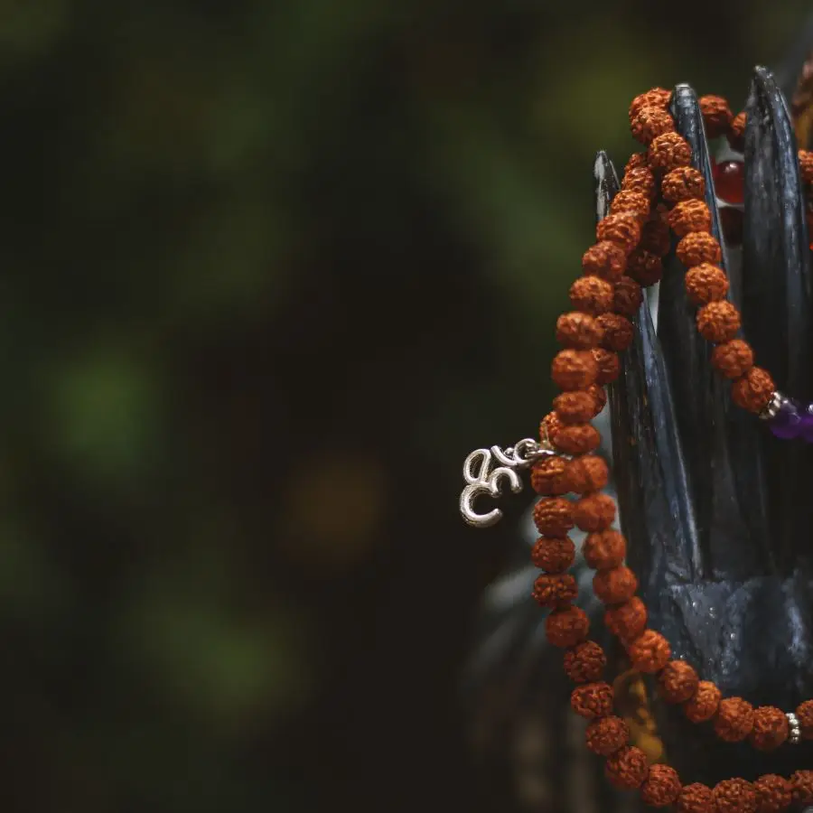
The rudraksha bead at (579, 331) — depth?
a) 0.462m b) 0.662m c) 0.322m
c
Quick one: depth of the silver om charm?
a) 0.330m b) 1.490m c) 3.166m d) 0.701m
a
need distance the rudraksha bead at (579, 331) to the silver om charm at (496, 476)
a) 0.029m b) 0.017m
a
Estimate the distance from the camera to point (666, 158).
a) 0.332m b) 0.167m c) 0.119m d) 0.236m
a
Compute the depth of point (537, 665) in camera coordinates.
a) 0.208m b) 0.373m
b
